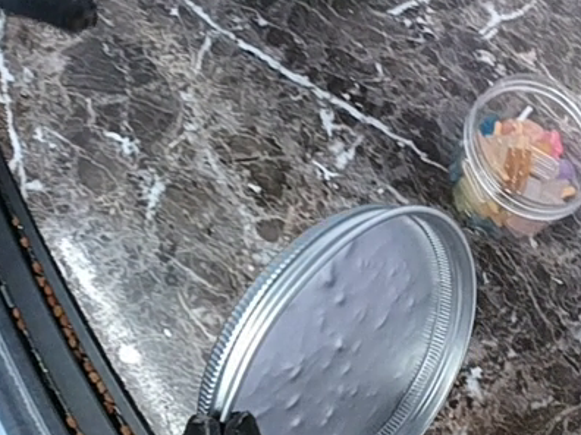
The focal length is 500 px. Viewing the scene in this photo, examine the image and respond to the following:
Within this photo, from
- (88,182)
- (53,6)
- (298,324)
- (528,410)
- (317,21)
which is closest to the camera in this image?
(53,6)

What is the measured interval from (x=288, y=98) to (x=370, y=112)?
0.06 metres

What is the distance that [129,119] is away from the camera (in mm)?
335

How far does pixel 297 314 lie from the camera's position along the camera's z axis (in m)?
0.11

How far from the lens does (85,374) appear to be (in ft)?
0.94

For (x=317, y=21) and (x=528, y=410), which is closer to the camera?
(x=528, y=410)

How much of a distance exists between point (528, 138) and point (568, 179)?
0.04m

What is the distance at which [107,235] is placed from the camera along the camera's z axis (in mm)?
311

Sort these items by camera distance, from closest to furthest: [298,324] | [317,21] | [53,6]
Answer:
[53,6] → [298,324] → [317,21]

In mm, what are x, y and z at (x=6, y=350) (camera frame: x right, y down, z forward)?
(-184, 92, 288)

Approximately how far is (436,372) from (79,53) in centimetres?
34.4

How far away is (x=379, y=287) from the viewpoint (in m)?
0.13

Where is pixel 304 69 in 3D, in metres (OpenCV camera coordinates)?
(0.011, -0.103, 0.340)

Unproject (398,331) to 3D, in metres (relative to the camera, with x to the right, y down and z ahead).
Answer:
(0.031, 0.032, 0.138)

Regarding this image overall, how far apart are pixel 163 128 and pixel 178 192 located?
4.9 cm

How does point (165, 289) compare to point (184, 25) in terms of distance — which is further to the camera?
point (184, 25)

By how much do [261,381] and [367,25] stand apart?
306 mm

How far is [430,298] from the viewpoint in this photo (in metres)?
0.14

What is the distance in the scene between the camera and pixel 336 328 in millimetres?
121

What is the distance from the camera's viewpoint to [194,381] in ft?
0.93

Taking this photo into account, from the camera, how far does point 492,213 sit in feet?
0.90

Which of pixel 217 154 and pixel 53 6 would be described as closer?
pixel 53 6

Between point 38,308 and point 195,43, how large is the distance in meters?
0.22
